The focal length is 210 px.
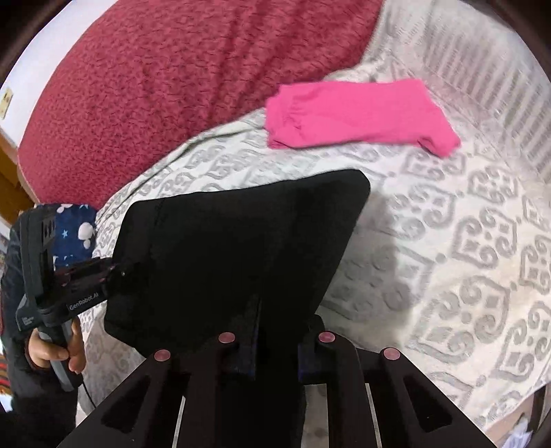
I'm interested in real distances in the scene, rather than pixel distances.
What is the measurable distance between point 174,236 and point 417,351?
250 mm

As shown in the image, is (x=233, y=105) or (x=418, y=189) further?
(x=233, y=105)

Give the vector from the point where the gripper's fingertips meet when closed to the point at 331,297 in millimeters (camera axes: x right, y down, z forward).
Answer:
(47, 14, 49)

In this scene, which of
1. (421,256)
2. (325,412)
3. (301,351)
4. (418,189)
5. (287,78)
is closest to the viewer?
(301,351)

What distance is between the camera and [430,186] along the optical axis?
0.632 feet

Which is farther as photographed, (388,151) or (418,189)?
(388,151)

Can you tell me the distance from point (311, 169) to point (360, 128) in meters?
0.091

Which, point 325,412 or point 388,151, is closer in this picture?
point 325,412

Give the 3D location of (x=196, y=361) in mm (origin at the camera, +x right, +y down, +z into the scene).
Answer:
(-30, 45, 66)

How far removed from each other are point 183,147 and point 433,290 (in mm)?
472

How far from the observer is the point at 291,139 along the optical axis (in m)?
0.282

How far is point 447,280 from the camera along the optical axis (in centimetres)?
13.9

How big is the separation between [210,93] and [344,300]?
16.03 inches

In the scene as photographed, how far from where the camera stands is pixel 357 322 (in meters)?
0.157

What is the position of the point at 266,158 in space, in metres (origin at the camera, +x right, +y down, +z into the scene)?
(-0.015, -0.122, 0.303)

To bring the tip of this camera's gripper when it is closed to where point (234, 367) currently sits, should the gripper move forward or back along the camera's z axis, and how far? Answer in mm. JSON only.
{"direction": "back", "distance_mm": 60}

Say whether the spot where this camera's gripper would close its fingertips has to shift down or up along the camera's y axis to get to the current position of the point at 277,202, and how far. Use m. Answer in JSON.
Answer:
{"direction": "up", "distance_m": 0.069}

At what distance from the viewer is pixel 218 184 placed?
0.312 metres

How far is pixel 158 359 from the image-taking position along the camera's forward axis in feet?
0.203

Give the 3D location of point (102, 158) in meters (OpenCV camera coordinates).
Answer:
(-0.441, -0.208, 0.377)

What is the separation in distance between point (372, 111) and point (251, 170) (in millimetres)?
198

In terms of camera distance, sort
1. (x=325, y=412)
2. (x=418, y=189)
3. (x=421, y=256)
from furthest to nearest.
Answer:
(x=418, y=189)
(x=421, y=256)
(x=325, y=412)

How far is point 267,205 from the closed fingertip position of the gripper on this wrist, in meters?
0.085

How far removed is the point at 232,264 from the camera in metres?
0.169

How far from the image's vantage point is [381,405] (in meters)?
0.051

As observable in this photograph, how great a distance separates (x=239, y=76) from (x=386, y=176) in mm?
314

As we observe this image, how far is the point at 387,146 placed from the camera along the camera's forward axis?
0.239 metres
